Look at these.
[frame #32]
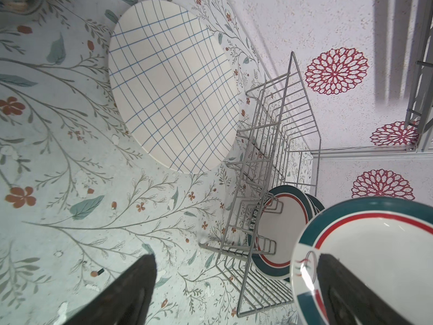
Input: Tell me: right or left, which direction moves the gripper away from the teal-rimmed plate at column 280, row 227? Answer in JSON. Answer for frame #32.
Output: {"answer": "left"}
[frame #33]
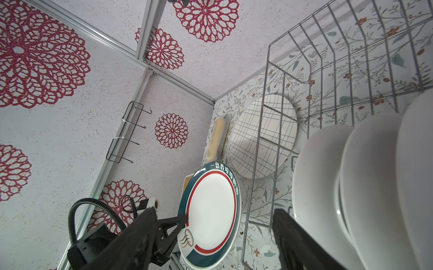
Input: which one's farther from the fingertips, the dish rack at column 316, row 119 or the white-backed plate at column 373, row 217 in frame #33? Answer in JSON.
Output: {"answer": "dish rack"}
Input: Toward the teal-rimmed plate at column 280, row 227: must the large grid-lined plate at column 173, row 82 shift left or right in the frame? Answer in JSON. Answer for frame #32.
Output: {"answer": "right"}
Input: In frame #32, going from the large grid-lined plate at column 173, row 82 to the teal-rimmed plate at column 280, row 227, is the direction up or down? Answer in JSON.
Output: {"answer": "down"}
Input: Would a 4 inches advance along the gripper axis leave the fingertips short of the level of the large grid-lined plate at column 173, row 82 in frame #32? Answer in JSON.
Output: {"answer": true}
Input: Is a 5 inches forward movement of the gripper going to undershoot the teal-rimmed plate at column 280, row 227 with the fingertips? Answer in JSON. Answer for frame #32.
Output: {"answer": true}
